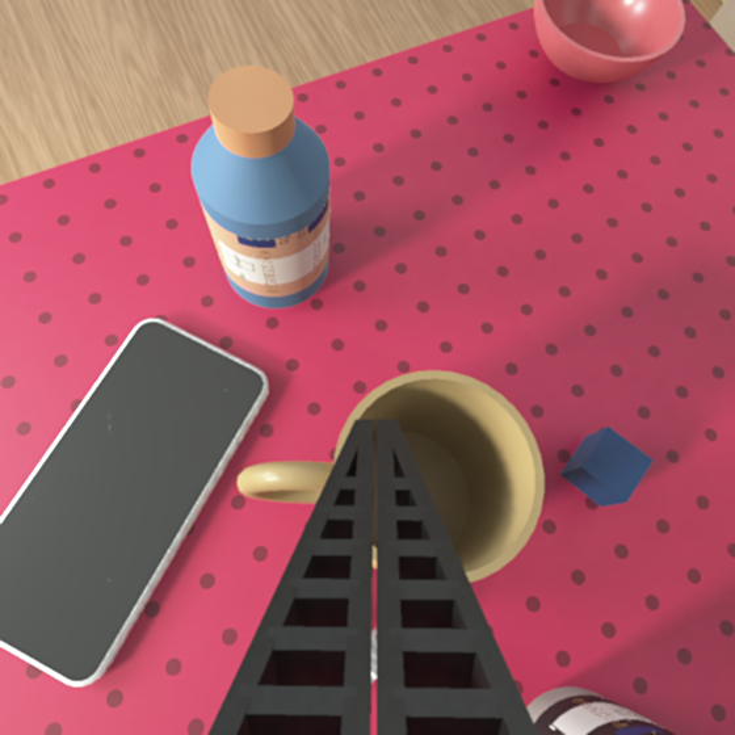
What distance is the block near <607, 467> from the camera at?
I'd estimate 260 millimetres.
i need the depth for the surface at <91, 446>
Maybe 262 millimetres.
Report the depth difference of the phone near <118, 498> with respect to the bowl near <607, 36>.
Close to -120 millimetres.
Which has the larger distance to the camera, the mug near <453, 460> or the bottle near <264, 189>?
The more distant is the mug.
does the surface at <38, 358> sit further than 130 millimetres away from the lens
yes
